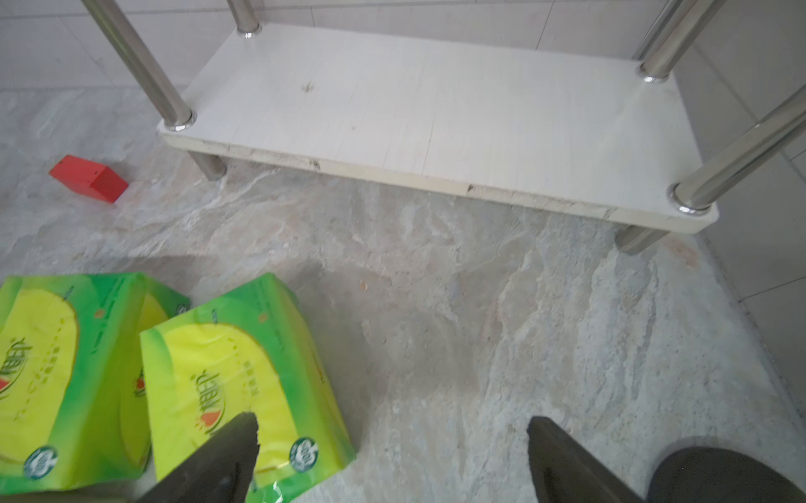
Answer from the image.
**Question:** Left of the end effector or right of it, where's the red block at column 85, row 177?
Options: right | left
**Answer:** left

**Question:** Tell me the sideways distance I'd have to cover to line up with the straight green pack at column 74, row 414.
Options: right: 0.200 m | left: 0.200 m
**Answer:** left: 0.200 m

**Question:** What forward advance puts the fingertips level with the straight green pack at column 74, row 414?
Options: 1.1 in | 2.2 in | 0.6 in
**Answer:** 2.2 in

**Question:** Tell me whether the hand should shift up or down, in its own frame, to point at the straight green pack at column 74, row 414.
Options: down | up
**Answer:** down

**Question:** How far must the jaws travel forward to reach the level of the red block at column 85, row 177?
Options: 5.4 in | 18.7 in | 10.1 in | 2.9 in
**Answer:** 10.1 in

